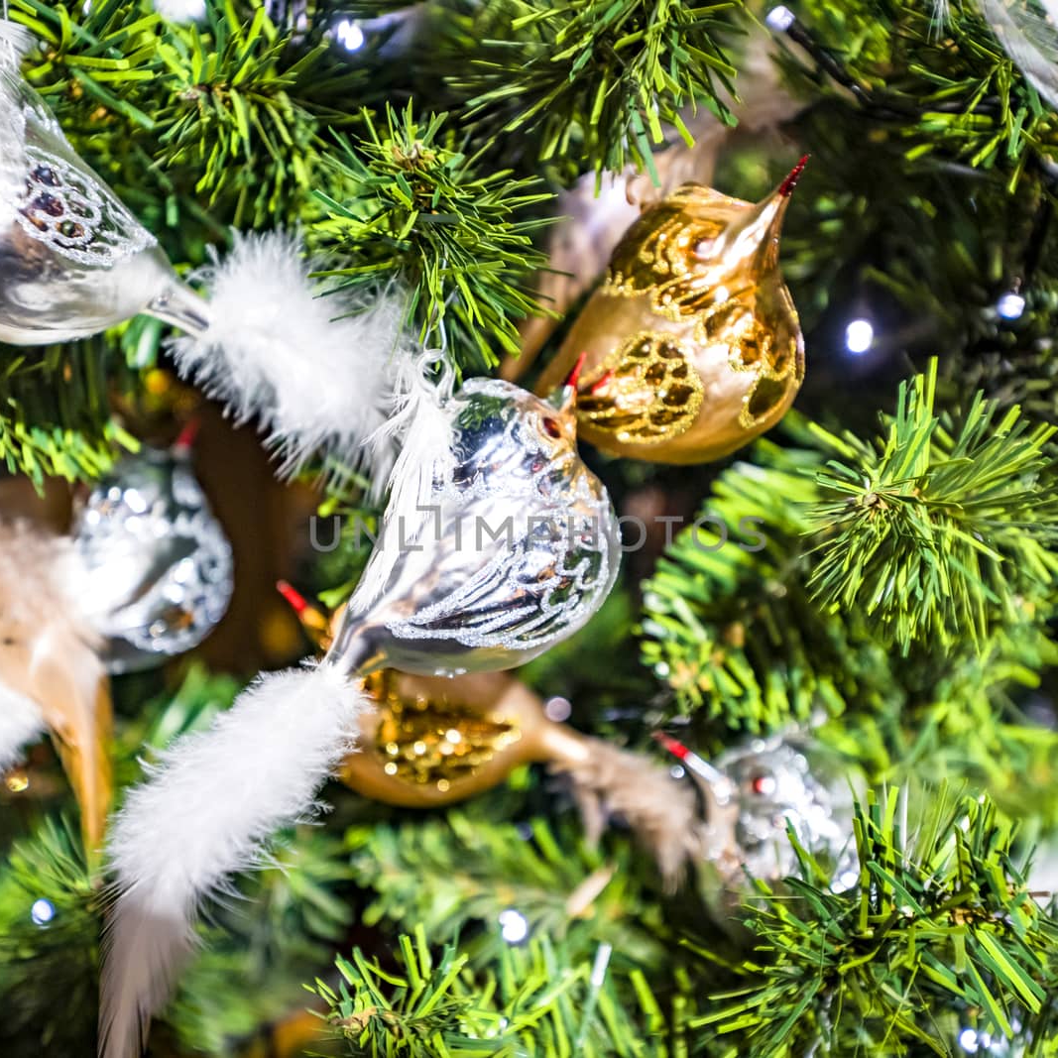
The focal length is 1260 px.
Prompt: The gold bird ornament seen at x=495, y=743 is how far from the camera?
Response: 0.330 m.

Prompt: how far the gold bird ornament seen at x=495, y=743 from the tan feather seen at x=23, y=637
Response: 0.127 m.

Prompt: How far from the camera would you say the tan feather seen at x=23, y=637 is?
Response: 0.332 m.

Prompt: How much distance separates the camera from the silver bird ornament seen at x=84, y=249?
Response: 0.251 m.

